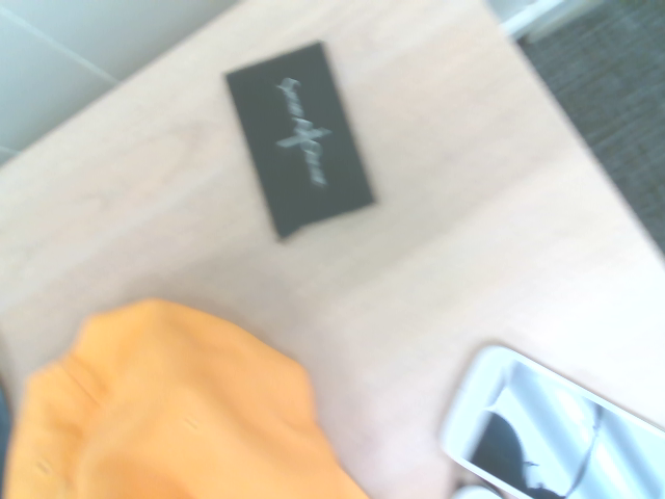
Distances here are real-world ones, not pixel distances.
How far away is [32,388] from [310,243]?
169 millimetres

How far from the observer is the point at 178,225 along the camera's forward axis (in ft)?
1.202

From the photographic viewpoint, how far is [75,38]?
1.324ft

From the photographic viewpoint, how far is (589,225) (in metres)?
0.339

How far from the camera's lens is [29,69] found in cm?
40.3

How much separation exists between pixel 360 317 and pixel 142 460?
0.435 feet

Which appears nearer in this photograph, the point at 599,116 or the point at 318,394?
the point at 318,394

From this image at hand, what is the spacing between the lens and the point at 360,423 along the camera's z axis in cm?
34.9

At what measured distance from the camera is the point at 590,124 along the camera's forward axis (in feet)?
3.647

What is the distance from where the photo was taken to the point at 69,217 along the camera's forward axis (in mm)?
374

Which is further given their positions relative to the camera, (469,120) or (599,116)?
(599,116)

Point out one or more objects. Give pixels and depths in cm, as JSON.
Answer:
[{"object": "black card", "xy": [299, 139], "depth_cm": 35.7}]

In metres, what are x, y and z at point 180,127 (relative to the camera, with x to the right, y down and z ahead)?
(-0.089, -0.068, 0.368)

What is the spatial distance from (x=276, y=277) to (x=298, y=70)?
0.119m

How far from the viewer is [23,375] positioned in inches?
14.73

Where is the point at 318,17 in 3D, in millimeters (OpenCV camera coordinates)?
(-9, -129, 361)

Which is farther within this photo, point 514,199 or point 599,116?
point 599,116

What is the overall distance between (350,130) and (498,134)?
8.1 cm
